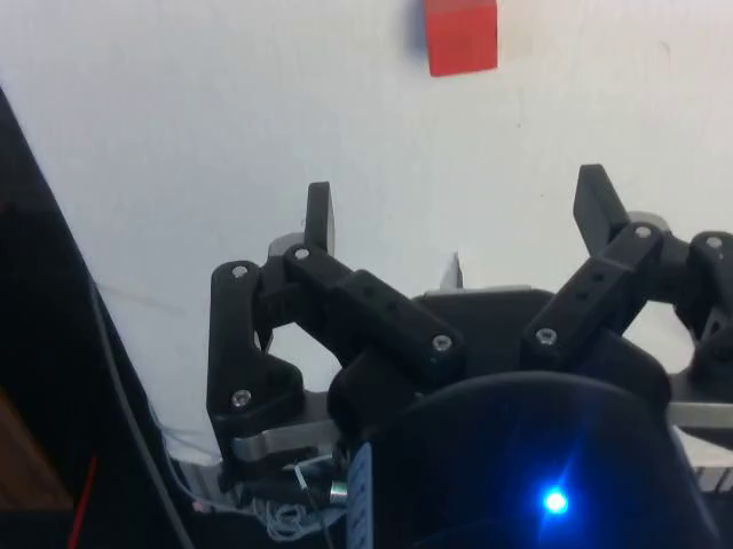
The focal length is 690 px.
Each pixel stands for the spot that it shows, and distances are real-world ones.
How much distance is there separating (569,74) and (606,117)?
2.16 inches

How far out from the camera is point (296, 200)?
25.58 inches

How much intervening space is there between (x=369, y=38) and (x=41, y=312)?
57.65 inches

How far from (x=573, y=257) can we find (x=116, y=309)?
48.1cm

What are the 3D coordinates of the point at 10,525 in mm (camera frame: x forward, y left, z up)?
(2063, 1052, -703)

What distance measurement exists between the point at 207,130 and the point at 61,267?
119.5cm

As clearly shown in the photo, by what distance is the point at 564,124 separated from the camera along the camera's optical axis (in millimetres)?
597

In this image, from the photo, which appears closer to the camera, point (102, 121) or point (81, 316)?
point (102, 121)

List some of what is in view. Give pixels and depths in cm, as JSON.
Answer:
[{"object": "red cube", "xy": [462, 37], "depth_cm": 48.5}]

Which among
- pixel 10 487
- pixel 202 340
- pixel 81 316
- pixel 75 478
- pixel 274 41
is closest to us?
pixel 274 41

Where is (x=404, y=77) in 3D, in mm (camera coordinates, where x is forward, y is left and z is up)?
(564, -29, 169)

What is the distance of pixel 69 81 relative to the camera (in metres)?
0.565

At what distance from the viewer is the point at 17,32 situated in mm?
535

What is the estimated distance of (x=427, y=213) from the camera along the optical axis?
2.172ft

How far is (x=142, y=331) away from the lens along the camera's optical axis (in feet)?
2.538

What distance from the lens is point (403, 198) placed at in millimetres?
649

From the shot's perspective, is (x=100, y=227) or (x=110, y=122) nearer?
(x=110, y=122)

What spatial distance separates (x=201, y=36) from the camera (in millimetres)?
539
